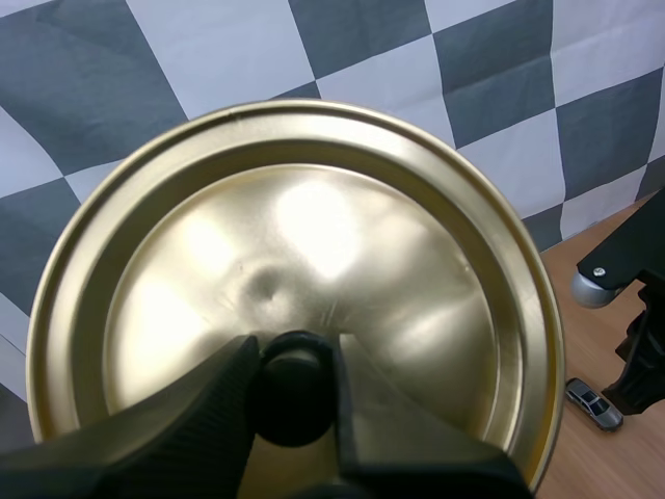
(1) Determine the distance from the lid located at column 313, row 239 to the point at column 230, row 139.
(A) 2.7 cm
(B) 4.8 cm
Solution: B
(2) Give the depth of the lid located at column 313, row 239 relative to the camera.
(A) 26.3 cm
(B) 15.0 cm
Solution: B
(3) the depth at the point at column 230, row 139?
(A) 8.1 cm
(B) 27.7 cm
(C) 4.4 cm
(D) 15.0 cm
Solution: D
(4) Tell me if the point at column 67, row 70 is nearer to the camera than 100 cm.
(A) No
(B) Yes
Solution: B
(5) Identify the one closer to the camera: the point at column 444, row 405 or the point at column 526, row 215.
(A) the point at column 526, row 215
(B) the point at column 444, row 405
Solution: B
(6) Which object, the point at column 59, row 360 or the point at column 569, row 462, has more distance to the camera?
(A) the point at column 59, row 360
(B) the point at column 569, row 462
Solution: B
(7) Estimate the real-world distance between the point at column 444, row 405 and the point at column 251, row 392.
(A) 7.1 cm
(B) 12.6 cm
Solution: A
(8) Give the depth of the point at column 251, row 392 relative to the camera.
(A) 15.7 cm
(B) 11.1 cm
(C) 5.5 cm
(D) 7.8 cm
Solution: B
